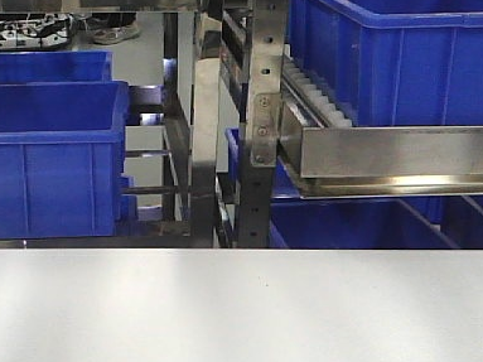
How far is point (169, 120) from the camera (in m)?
1.64
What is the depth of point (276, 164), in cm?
96.5
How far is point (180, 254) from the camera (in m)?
0.85
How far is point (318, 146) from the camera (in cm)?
81.3
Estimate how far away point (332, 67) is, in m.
0.98
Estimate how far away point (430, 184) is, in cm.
86.7
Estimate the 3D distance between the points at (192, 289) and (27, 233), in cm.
30.0
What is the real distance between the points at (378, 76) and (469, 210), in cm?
81.7
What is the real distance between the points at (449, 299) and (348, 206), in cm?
66.6
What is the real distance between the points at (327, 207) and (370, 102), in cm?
66.7
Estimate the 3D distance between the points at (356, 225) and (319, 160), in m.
0.71
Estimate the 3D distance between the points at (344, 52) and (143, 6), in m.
0.30
